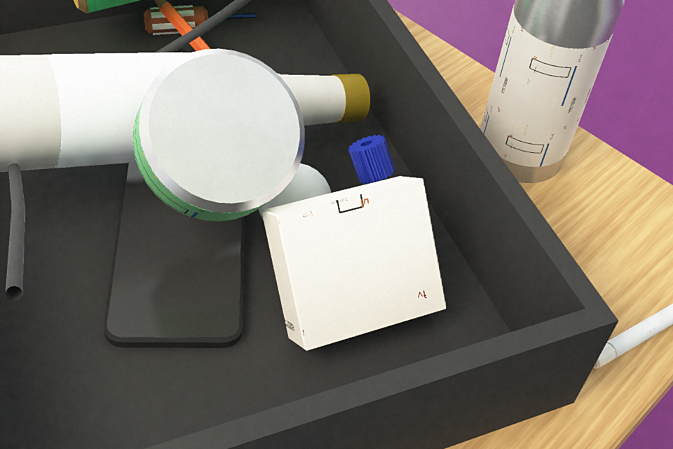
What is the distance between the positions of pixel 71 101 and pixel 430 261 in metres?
0.202

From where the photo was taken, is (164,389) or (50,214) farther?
(50,214)

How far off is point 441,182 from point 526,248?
0.297 ft

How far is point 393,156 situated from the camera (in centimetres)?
59.1

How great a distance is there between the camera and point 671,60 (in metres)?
2.235

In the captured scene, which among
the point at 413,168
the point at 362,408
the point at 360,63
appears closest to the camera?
the point at 362,408

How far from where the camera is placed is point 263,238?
53.6cm

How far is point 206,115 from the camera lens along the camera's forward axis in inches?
17.97

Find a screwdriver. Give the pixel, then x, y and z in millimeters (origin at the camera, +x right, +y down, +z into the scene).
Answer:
(188, 12), at (-104, -148, 643)

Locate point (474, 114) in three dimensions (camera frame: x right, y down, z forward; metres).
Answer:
(0.095, -0.075, 0.629)

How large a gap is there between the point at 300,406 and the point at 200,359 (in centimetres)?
11.0

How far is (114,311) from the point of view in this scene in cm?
48.3

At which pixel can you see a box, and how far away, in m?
(355,260), 0.469 m

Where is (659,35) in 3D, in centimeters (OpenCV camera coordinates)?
(81.1, -47.5, 230.0)

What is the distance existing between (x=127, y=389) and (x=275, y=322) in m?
0.086

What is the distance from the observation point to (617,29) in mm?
2300

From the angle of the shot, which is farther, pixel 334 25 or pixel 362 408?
pixel 334 25

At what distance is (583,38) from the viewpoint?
0.504m

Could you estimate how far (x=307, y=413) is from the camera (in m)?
0.381
